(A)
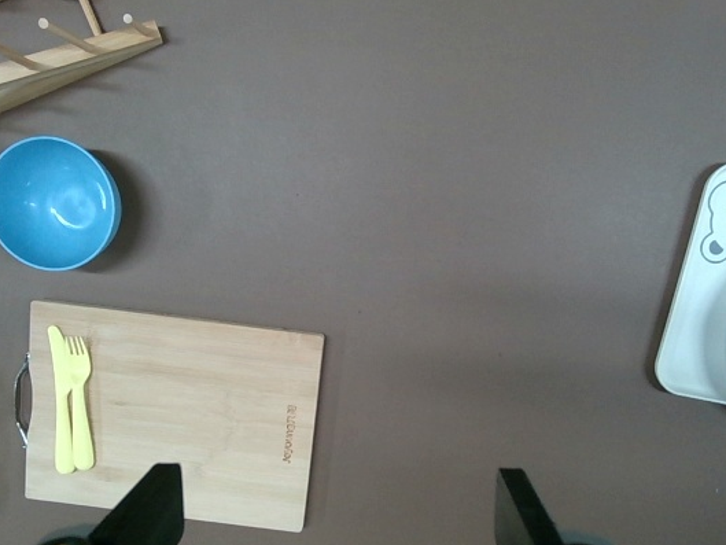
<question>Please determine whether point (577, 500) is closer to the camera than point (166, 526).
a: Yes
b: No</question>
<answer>b</answer>
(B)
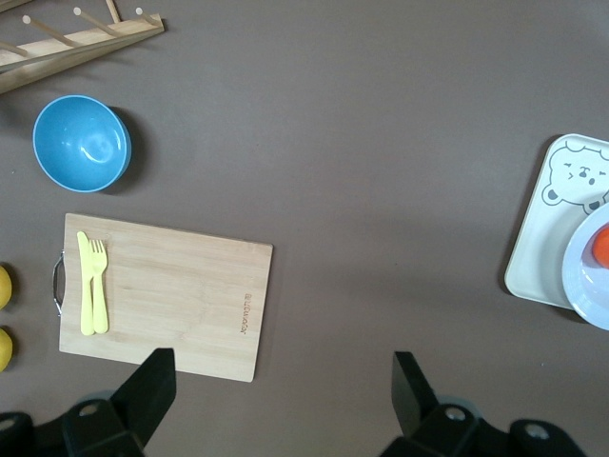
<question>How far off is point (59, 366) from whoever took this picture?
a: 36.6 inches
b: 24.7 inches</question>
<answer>b</answer>
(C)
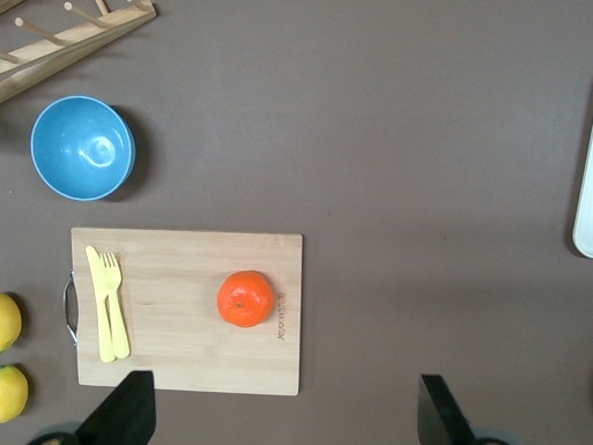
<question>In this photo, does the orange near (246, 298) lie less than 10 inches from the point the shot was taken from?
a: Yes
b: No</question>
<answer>b</answer>
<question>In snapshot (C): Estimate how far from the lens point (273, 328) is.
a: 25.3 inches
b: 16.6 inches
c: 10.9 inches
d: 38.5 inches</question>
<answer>a</answer>
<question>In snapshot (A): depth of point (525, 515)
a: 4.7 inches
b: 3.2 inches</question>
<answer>a</answer>
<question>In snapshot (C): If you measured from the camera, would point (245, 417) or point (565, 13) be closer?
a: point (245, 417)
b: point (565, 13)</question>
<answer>b</answer>
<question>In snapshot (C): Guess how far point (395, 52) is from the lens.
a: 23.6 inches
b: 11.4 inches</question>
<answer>a</answer>
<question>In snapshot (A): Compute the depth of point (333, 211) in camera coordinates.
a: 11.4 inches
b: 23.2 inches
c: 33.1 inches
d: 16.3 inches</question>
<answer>b</answer>
